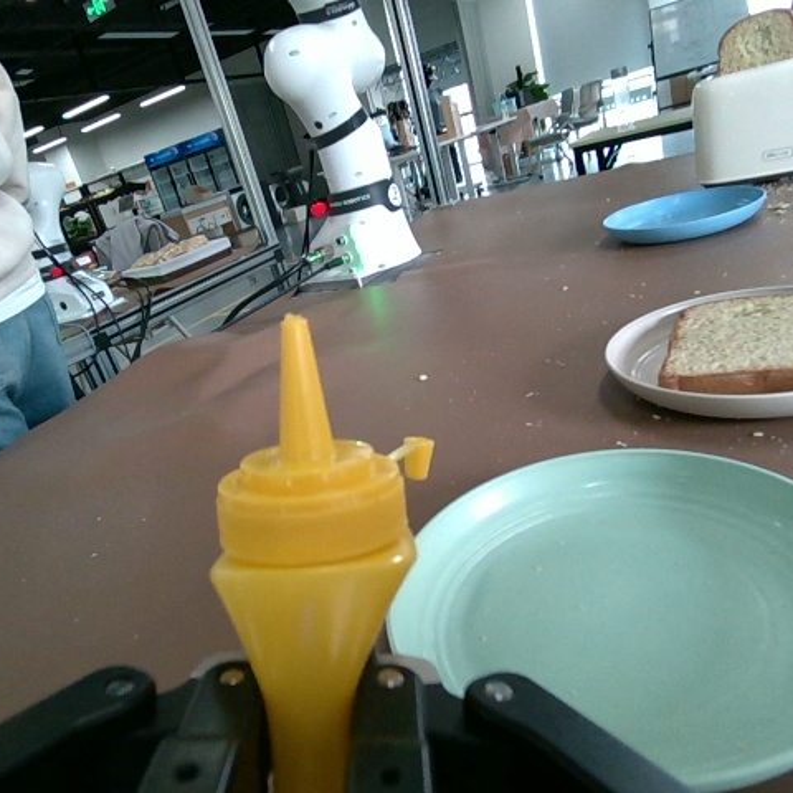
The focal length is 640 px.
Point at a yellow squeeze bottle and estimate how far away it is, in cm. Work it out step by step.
Position in the image: (316, 541)
Opposite edges: (220, 534), (397, 587)
Apparent span = sqrt((397 - 220)^2 + (587 - 534)^2) = 185 px
Actual span ≈ 3.4 cm
Depth = focal length * actual span / apparent span = 640 * 3.4 / 185 = 11.8 cm
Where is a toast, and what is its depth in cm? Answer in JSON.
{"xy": [772, 342], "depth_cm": 42.6}
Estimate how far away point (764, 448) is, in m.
0.36
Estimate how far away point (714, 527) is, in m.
0.30
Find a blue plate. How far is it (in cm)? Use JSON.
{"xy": [736, 202], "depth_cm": 83.6}
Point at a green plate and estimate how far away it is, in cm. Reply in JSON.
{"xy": [688, 595], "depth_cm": 27.5}
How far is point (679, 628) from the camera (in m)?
0.26
